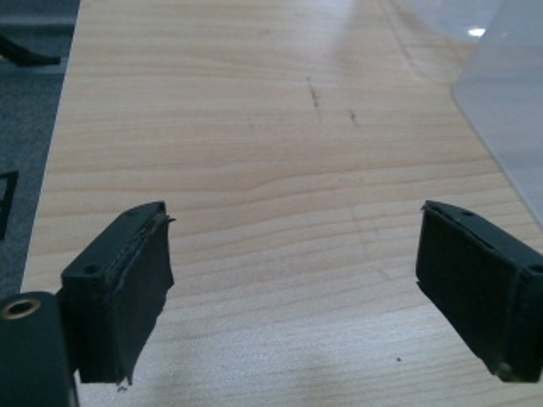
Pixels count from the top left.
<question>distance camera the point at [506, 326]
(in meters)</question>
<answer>approx. 0.073 meters</answer>
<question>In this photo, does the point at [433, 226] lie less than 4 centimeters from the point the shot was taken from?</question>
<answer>no</answer>
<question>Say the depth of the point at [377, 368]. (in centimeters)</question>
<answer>approx. 14.1 centimeters</answer>
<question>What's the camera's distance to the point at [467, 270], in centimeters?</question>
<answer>approx. 8.3 centimeters</answer>
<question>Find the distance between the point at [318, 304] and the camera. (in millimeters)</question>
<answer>approx. 153 millimeters</answer>
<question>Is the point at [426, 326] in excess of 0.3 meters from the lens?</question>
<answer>no</answer>
